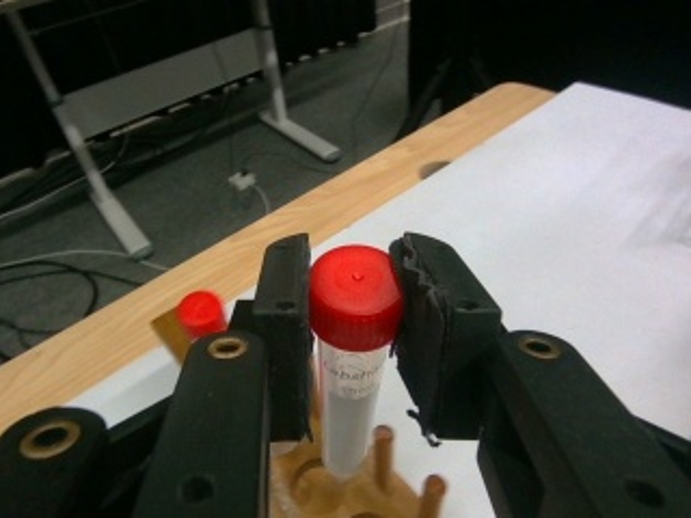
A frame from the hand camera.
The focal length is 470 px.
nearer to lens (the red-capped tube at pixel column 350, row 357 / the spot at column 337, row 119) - The red-capped tube at pixel column 350, row 357
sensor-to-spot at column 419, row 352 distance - 0.08 m
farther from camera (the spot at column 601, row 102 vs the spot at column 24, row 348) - The spot at column 24, row 348
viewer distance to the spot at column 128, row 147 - 1.90 m
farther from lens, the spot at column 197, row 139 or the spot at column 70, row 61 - The spot at column 197, row 139
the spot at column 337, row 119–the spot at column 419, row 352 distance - 1.93 m
